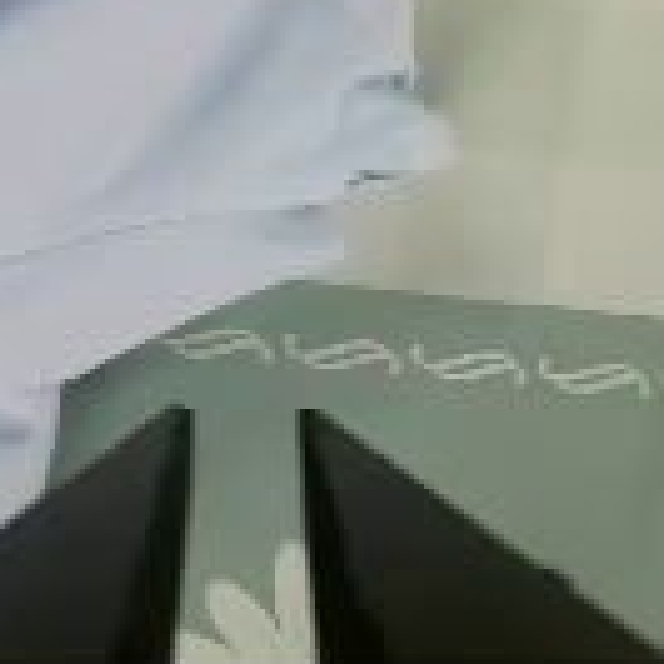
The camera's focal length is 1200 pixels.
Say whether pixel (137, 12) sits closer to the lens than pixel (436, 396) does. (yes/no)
yes
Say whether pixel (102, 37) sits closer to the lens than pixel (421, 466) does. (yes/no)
yes
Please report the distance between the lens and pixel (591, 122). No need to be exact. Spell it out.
thirty centimetres
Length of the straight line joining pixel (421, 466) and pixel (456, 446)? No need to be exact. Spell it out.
one centimetre
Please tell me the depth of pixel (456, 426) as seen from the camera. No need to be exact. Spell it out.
thirty-two centimetres
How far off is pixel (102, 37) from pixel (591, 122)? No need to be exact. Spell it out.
twelve centimetres
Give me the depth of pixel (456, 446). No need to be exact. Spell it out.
thirty-three centimetres
